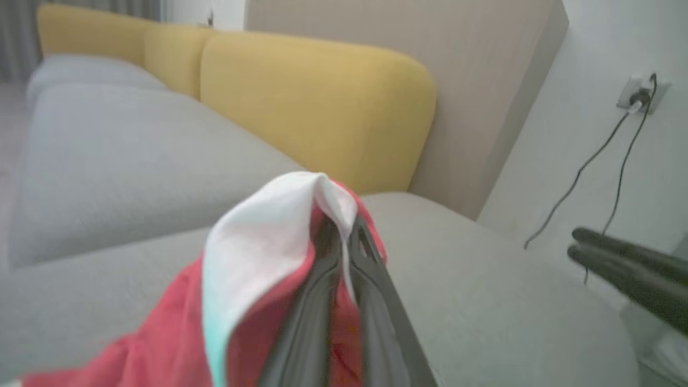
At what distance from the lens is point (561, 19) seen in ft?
2.208

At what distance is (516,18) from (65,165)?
1037mm

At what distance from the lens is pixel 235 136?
78.9 cm

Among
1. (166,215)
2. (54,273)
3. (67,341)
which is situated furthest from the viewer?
(166,215)

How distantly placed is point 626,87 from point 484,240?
689 mm

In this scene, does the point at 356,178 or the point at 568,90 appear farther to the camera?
the point at 568,90

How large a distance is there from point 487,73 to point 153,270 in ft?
2.796

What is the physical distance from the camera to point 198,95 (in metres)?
1.365

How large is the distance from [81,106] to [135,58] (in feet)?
5.910

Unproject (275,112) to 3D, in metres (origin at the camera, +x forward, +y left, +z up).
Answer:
(0.875, 0.232, 0.312)

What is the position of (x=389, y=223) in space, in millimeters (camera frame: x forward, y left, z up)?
(458, -78, -33)

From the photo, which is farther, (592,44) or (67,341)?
(592,44)

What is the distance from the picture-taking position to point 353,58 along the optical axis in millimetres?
656

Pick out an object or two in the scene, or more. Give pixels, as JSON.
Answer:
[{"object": "white band", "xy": [268, 236]}]

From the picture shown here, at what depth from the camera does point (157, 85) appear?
1.385 meters

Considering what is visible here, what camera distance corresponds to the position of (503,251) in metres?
0.471

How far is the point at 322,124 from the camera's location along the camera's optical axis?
2.392 feet

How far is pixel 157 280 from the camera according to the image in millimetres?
251
